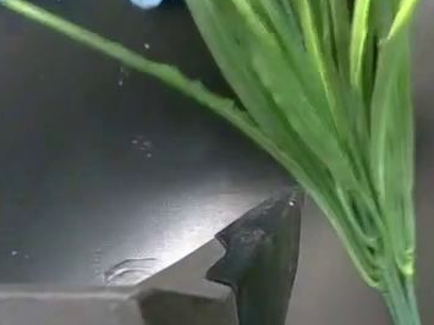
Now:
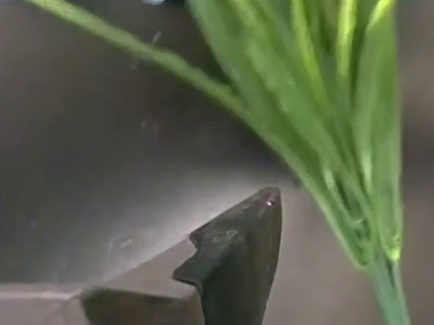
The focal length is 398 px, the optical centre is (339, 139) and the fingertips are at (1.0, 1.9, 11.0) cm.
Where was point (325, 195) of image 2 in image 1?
[337, 213]
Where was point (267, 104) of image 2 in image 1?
[275, 120]
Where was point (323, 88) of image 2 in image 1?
[336, 104]
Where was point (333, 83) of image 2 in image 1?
[346, 97]
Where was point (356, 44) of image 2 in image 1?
[369, 55]
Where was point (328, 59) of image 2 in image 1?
[339, 71]
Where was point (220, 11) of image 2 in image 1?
[221, 19]
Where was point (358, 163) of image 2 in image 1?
[372, 180]
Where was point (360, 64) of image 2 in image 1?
[374, 77]
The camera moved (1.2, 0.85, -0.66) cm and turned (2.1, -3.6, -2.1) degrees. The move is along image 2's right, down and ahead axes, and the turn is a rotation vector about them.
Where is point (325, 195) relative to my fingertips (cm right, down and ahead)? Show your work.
Same point in image 1: (337, 213)
Lens distortion: small
With the camera's turn undone = (337, 213) rotated by (-2.1, 3.6, 2.1) degrees = (359, 229)
Parallax in x = 359 - 325 = 34 px
Pixels from centre = 359 - 339 = 20 px
Depth = (focal length × move right - pixels from centre × move ahead) / parallax = (398 × 1.2 - 20 × (-0.66)) / 34 = (477.6 - (-13.2)) / 34 = 490.8 / 34 = 14.4 cm
Right of the camera = (x - centre x) × depth / focal length = (325 - 339) × 14.4 / 398 = -0.5 cm
Down from the camera = (y - centre y) × depth / focal length = (195 - 139) × 14.4 / 398 = 2.0 cm
From the fingertips = (right, down, depth) - fingertips = (-0.5, 2.0, 14.4) - (1.0, 1.9, 11.0) = (-1.5, 0.1, 3.4) cm
Between the fingers? no
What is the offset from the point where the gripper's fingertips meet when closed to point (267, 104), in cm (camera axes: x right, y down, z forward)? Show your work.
Same point in image 1: (275, 120)
Lens distortion: small
With the camera's turn undone = (275, 120) rotated by (-2.1, 3.6, 2.1) degrees = (301, 133)
Parallax in x = 301 - 267 = 34 px
Pixels from centre = 301 - 339 = -38 px
Depth = (focal length × move right - pixels from centre × move ahead) / parallax = (398 × 1.2 - (-38) × (-0.66)) / 34 = (477.6 - 25.08) / 34 = 452.52 / 34 = 13.3 cm
Right of the camera = (x - centre x) × depth / focal length = (267 - 339) × 13.3 / 398 = -2.4 cm
Down from the camera = (y - centre y) × depth / focal length = (104 - 139) × 13.3 / 398 = -1.2 cm
From the fingertips = (right, down, depth) - fingertips = (-2.4, -1.2, 13.3) - (1.0, 1.9, 11.0) = (-3.4, -3.1, 2.3) cm
Between the fingers? no
